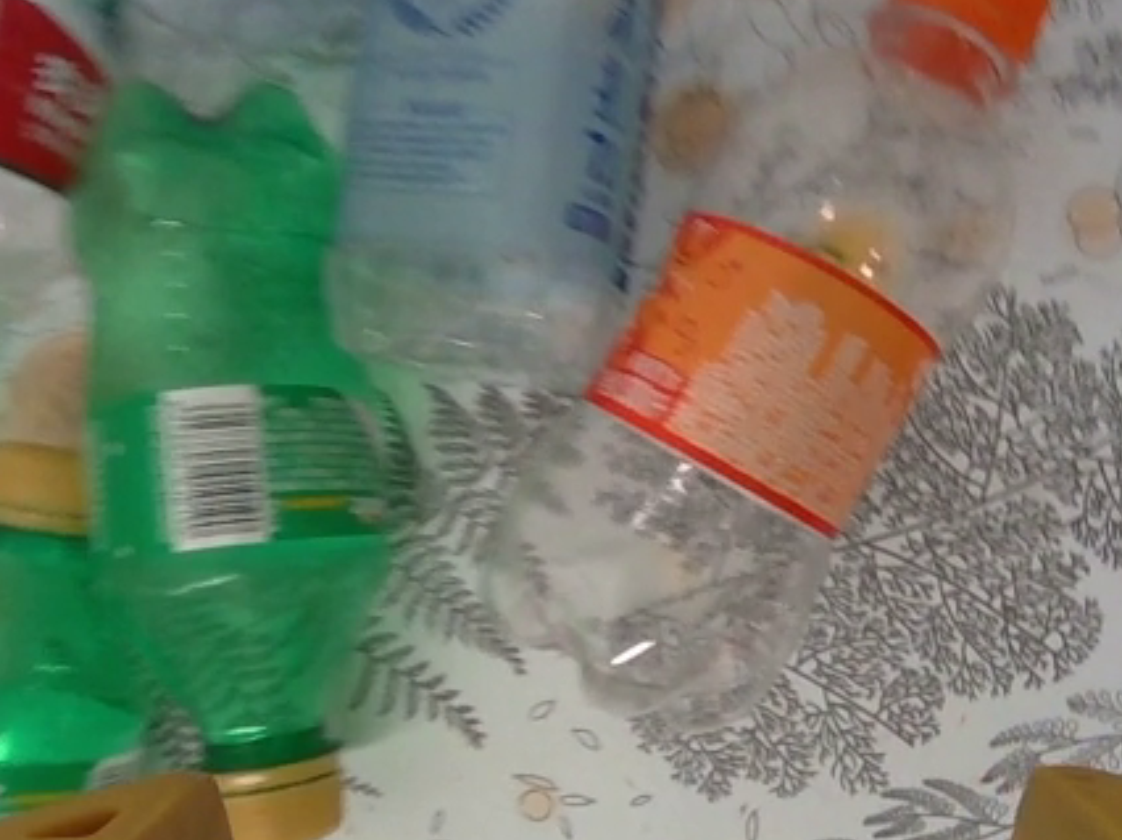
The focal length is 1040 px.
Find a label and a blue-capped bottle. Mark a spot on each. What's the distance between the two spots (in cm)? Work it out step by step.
Label: at (767, 367), depth ≈ 17.9 cm
Blue-capped bottle: at (483, 243), depth ≈ 19.8 cm
Offset across the image ≈ 5.7 cm
Depth offset = 19.8 - 17.9 = 1.9 cm
Distance = sqrt(offset across the image^2 + depth offset^2) = sqrt(5.7^2 + 1.9^2) = 6.0 cm
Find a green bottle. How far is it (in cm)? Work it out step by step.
Position in the image: (240, 541)
Edge pixels: (96, 474), (385, 457)
Size in the image = sqrt((385 - 96)^2 + (474 - 457)^2) = 289 px
True size ≈ 5.6 cm
Distance from the camera = focal length * true size / size in the image = 1040 * 5.6 / 289 = 20.2 cm
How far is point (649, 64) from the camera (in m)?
0.214
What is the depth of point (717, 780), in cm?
23.2
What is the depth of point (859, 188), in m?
0.237
